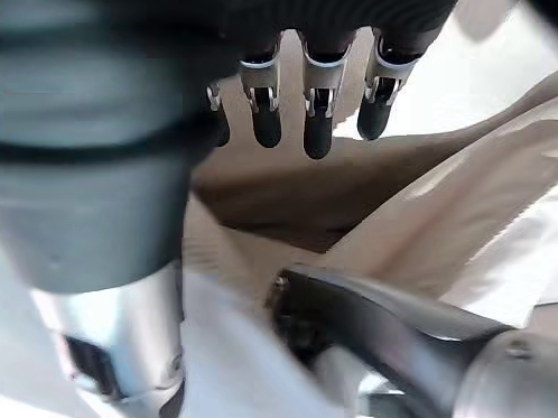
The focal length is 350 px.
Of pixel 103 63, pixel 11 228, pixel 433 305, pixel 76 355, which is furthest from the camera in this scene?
pixel 433 305

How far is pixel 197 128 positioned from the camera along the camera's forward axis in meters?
0.07

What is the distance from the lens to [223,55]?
0.07 metres

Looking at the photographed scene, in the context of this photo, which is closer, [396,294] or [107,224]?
[107,224]

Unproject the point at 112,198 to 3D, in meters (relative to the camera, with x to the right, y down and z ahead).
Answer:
(-0.033, -0.002, 0.070)

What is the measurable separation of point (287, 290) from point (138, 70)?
0.555 feet

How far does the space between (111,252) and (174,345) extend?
5.0 cm

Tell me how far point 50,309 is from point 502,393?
16.1 centimetres

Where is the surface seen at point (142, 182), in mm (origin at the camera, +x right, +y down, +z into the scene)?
(-27, -5, 70)

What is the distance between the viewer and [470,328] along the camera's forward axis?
0.15 meters

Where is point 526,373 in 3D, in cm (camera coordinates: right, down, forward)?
(9.2, 6.1, 12.9)

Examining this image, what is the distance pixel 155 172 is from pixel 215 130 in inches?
0.65

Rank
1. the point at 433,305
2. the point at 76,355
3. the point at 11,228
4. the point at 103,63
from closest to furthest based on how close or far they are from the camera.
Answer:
the point at 103,63, the point at 11,228, the point at 76,355, the point at 433,305

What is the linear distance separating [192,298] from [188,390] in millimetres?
53

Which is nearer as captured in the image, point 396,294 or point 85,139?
point 85,139

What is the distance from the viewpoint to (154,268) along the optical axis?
0.350ft

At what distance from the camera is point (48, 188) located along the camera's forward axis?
66 mm

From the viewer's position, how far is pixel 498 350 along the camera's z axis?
0.14m

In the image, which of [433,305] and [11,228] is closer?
[11,228]

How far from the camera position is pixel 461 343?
0.481ft

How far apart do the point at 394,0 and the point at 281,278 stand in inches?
6.50

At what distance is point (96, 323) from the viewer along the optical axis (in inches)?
4.32

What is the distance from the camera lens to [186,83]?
2.54 inches
